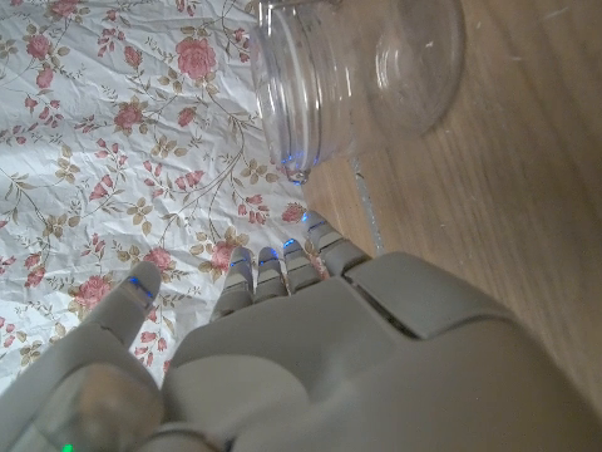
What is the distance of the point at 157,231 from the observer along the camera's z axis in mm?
478

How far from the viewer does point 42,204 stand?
46.1 centimetres

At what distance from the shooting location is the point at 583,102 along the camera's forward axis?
109 millimetres

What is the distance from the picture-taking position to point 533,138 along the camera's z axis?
0.412 ft

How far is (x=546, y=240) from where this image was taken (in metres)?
0.131

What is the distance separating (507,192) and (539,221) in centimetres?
1.7

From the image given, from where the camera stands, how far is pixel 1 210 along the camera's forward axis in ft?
1.460

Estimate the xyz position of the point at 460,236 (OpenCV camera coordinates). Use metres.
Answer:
(0.088, 0.006, 0.176)

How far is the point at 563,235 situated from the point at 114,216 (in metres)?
0.567

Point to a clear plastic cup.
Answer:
[355, 75]

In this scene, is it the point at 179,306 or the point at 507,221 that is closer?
the point at 507,221

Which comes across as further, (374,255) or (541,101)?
(374,255)

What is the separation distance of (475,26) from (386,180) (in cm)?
11.2

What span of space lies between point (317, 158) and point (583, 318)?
0.120 metres

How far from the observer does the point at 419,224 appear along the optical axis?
0.689ft

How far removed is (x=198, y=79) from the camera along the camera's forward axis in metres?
0.551

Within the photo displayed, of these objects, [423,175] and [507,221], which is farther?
[423,175]

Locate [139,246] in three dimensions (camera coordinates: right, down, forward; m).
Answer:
(-0.293, 0.034, 0.468)
